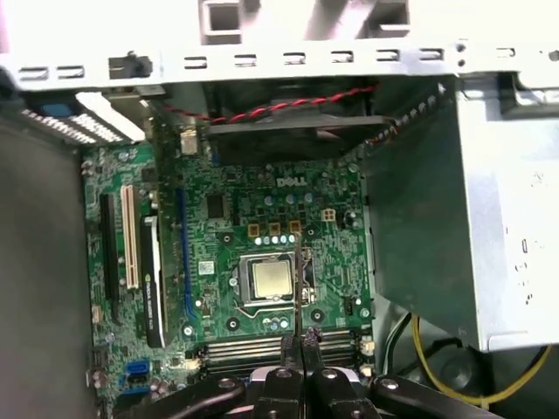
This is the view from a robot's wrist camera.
[request] What is the distance between the camera and the square silver processor seen at x=272, y=279? Report lengths in cm. Roughly is fine.
[reply] 30 centimetres.
[request] Which lies at a shorter distance from the camera: the spot at pixel x=15, y=344 or the spot at pixel x=465, y=215?
[reply] The spot at pixel x=465, y=215.
[request] Less than 9 centimetres between the lens and the spot at pixel x=444, y=182? Answer yes or no.
[reply] No.
[request] the spot at pixel x=454, y=212 vs the spot at pixel x=87, y=26, which is further away
[reply] The spot at pixel x=87, y=26.
[request] I need the actual distance from the square silver processor seen at x=272, y=279 to the spot at pixel x=454, y=212, not the on-screen one. Report lengths in cm. Roughly is fine.
[reply] 16 centimetres.
[request] Distance of the spot at pixel x=92, y=241 from the lens? Report lengths in cm. Roughly is fine.
[reply] 30 centimetres.
[request] How much distance separates the camera from the spot at pixel x=362, y=211? Report lengths in cm. Roughly is fine.
[reply] 32 centimetres.
